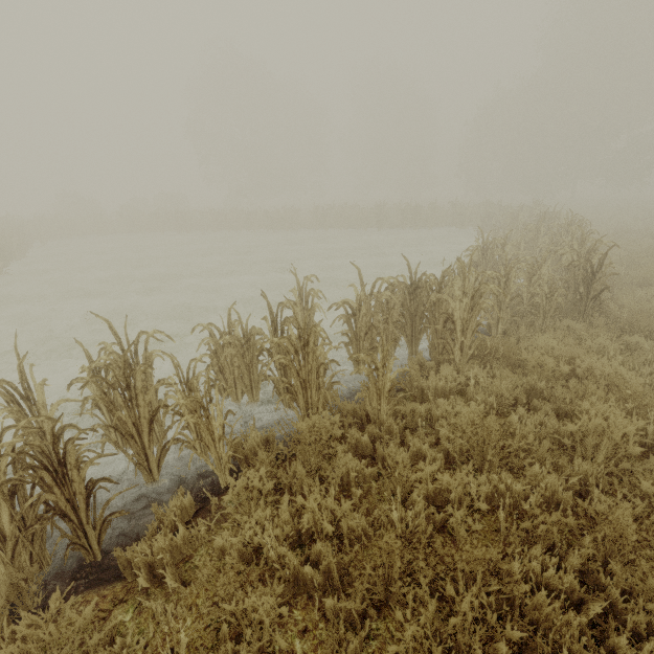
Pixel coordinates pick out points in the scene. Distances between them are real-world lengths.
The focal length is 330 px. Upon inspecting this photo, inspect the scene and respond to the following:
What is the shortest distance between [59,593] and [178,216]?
28.1m

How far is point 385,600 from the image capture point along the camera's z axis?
2.77 m

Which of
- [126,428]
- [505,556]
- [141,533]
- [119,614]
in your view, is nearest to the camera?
[119,614]

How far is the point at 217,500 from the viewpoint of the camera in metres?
3.67

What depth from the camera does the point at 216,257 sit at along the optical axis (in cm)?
1884

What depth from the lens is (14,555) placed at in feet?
9.38

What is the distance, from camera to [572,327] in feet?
20.5

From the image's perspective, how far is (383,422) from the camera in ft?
14.8

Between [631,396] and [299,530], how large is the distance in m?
4.46

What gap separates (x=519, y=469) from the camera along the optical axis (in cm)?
395

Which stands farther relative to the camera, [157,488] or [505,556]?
[157,488]

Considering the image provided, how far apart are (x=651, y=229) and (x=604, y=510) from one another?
68.3 feet

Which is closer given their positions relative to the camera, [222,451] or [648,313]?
[222,451]

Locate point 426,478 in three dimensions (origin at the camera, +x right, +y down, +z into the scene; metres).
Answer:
(1.07, 1.63, 3.62)

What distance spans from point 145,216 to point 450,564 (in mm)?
31531

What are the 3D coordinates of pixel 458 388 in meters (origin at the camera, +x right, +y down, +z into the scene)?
(2.08, 0.97, 5.29)

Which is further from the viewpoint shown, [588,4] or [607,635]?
[588,4]

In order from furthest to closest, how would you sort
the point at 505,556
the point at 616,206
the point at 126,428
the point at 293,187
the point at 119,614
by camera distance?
the point at 293,187 → the point at 616,206 → the point at 126,428 → the point at 505,556 → the point at 119,614

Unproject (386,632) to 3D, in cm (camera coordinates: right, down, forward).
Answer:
(46, 236, 260)
